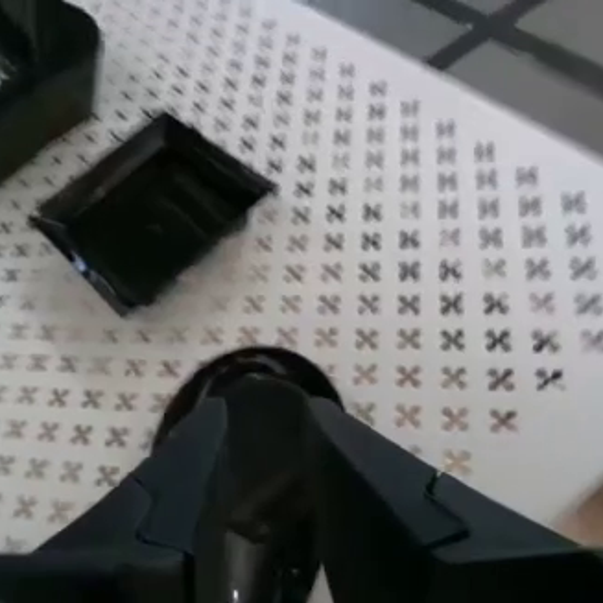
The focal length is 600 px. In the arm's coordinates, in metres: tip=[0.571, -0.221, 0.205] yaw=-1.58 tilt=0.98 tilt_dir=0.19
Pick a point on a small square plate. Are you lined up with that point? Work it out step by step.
Small square plate: at (153, 207)
Going straight down, the gripper lands at: (301, 474)
Offset right in the image ≈ -0.043 m
Offset up in the image ≈ 0.099 m
Image right, in the arm's axes = (cos(yaw), sin(yaw)) = (cos(-1.58), sin(-1.58)) = (-0.009, -1.000)
Image up, in the arm's axes = (-sin(yaw), cos(yaw)) = (1.000, -0.009)
Move = offset right * image right + offset up * image up = -0.043 * (-0.009, -1.000) + 0.099 * (1.000, -0.009) = (0.099, 0.042) m
Target = tip + move = (0.571, -0.221) + (0.099, 0.042) = (0.670, -0.179) m
Length of the move = sqrt(0.099^2 + 0.042^2) = 0.108 m
Lined up (within 0.02 m)? 0.108 >= 0.02, so no
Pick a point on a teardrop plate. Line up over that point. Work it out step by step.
Teardrop plate: at (251, 395)
Going straight down, the gripper lands at: (301, 474)
Offset right in the image ≈ -0.011 m
Offset up in the image ≈ 0.024 m
Image right, in the arm's axes = (cos(yaw), sin(yaw)) = (cos(-1.58), sin(-1.58)) = (-0.009, -1.000)
Image up, in the arm's axes = (-sin(yaw), cos(yaw)) = (1.000, -0.009)
Move = offset right * image right + offset up * image up = -0.011 * (-0.009, -1.000) + 0.024 * (1.000, -0.009) = (0.024, 0.011) m
Target = tip + move = (0.571, -0.221) + (0.024, 0.011) = (0.595, -0.210) m
Length of the move = sqrt(0.024^2 + 0.011^2) = 0.026 m
Lined up to begin with (within 0.02 m)? 0.026 >= 0.02, so no
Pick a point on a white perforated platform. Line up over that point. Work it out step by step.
White perforated platform: at (519, 277)
Going straight down, the gripper lands at: (301, 474)
Offset right in the image ≈ 0.060 m
Offset up in the image ≈ 0.058 m
Image right, in the arm's axes = (cos(yaw), sin(yaw)) = (cos(-1.58), sin(-1.58)) = (-0.009, -1.000)
Image up, in the arm's axes = (-sin(yaw), cos(yaw)) = (1.000, -0.009)
Move = offset right * image right + offset up * image up = 0.060 * (-0.009, -1.000) + 0.058 * (1.000, -0.009) = (0.057, -0.061) m
Target = tip + move = (0.571, -0.221) + (0.057, -0.061) = (0.628, -0.282) m
Length of the move = sqrt(0.057^2 + (-0.061)^2) = 0.083 m
Lined up to begin with (within 0.02 m)? 0.083 >= 0.02, so no
